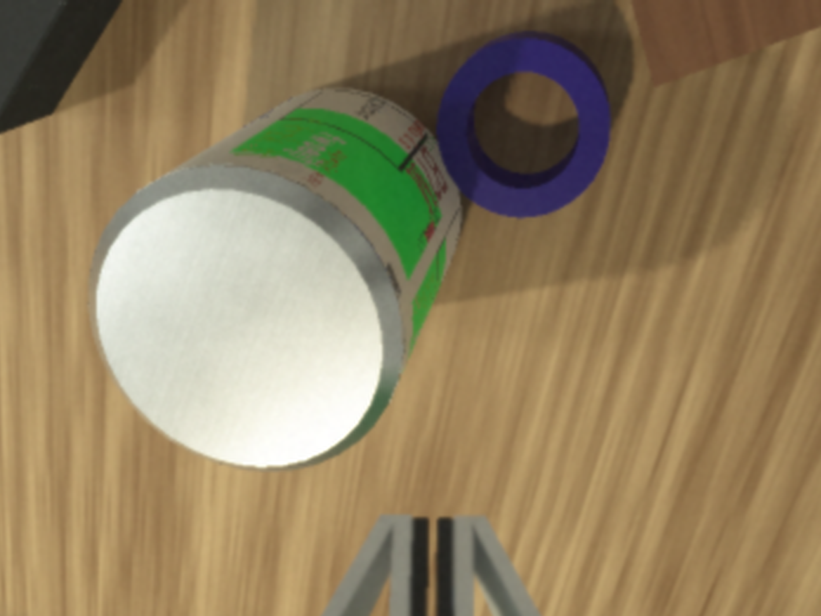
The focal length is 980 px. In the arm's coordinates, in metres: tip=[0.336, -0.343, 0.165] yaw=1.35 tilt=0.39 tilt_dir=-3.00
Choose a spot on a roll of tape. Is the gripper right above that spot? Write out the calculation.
Roll of tape: pixel (517, 185)
Going straight down, the gripper lands at: (533, 167)
Gap right in the picture ≈ -0.003 m
Gap up in the picture ≈ -0.003 m
Picture right, in the arm's axes = (cos(yaw), sin(yaw)) = (cos(1.35), sin(1.35)) = (0.219, 0.976)
Picture up, in the arm's axes = (-sin(yaw), cos(yaw)) = (-0.976, 0.219)
Move = gap right × picture right + gap up × picture up = -0.003 × (0.219, 0.976) + (-0.003) × (-0.976, 0.219) = (0.002, -0.004) m
Target = tip + move = (0.336, -0.343) + (0.002, -0.004) = (0.338, -0.347) m
Length of the move = √(0.002² + (-0.004)²) = 0.004 m
Lined up (within 0.02 m)? 0.004 < 0.02, so yes
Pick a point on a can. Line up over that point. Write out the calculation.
Can: pixel (277, 282)
Going straight down, the gripper lands at: (533, 167)
Gap right in the picture ≈ -0.048 m
Gap up in the picture ≈ -0.002 m
Picture right, in the arm's axes = (cos(yaw), sin(yaw)) = (cos(1.35), sin(1.35)) = (0.219, 0.976)
Picture up, in the arm's axes = (-sin(yaw), cos(yaw)) = (-0.976, 0.219)
Move = gap right × picture right + gap up × picture up = -0.048 × (0.219, 0.976) + (-0.002) × (-0.976, 0.219) = (-0.009, -0.047) m
Target = tip + move = (0.336, -0.343) + (-0.009, -0.047) = (0.327, -0.390) m
Length of the move = √((-0.009)² + (-0.047)²) = 0.048 m
Lined up to begin with (within 0.02 m)? 0.048 ≥ 0.02, so no
